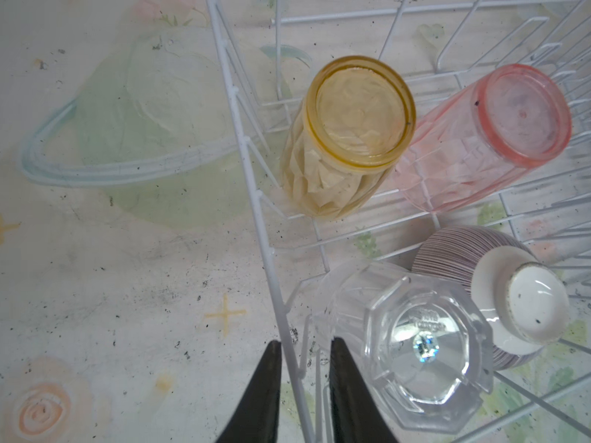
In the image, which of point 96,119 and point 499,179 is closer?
point 499,179

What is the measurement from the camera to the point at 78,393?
0.20 m

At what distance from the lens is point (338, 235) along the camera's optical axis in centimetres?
23.6

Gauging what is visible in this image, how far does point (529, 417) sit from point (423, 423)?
22.0 centimetres

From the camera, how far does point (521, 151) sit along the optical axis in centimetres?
13.8

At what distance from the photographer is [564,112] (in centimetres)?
14.5

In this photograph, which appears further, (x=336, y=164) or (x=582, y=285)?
(x=582, y=285)

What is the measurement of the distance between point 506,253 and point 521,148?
0.07 m

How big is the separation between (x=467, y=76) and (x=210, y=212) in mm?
328

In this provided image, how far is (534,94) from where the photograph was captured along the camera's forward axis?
14.5 centimetres

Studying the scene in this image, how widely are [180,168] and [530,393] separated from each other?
1.259 feet

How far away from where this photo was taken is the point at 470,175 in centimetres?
16.5

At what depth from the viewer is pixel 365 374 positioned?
0.11 meters

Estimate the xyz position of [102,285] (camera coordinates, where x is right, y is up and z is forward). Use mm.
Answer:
(-153, -48, 208)

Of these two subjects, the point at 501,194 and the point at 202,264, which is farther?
the point at 501,194

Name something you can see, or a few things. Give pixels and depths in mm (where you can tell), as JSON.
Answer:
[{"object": "pink tumbler", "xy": [499, 126], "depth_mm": 139}, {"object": "amber tumbler", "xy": [357, 126], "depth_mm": 131}, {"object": "ribbed bowl", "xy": [460, 249], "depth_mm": 182}, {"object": "clear tumbler", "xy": [414, 345]}]

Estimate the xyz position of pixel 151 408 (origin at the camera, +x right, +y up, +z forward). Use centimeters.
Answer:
(-10.8, -13.3, 19.9)

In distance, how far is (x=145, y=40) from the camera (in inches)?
9.67
